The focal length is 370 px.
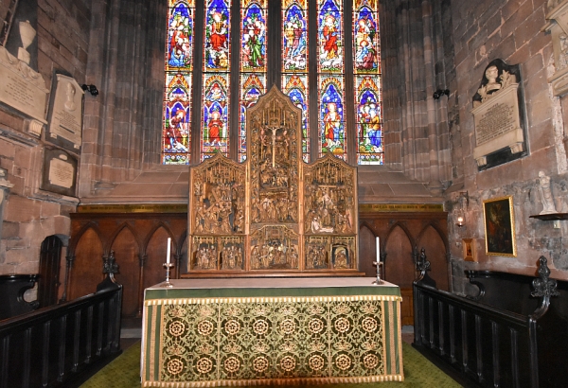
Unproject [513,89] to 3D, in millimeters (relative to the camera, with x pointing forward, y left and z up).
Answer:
(6410, -3951, 1800)

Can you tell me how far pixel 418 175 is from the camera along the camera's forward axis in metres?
9.36

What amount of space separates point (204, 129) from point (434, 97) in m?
5.91

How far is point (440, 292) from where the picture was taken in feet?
17.9

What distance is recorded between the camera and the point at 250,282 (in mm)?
5457

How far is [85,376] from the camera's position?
489cm

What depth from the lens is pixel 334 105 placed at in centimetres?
1011

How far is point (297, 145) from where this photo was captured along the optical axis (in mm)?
7453

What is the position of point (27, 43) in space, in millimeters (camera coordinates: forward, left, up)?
(6934, 4767, 2811)

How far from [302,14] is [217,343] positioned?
9.14 meters

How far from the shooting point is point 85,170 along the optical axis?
8.77 metres

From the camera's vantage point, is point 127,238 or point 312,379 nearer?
point 312,379

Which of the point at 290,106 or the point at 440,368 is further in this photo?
the point at 290,106

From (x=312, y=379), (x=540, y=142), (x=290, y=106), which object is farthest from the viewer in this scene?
(x=290, y=106)

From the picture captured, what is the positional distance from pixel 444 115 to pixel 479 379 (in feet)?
21.1

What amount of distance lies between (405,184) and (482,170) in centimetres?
201

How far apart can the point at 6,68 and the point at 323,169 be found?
19.1ft

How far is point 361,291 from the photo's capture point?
483 centimetres

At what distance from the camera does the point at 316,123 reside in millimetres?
9906

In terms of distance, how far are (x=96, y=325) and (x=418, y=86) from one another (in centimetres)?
881

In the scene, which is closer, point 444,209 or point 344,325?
point 344,325

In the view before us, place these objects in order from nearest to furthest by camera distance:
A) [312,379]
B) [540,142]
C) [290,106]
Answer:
1. [312,379]
2. [540,142]
3. [290,106]

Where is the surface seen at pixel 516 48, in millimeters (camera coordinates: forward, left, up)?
(6527, -4073, 2546)
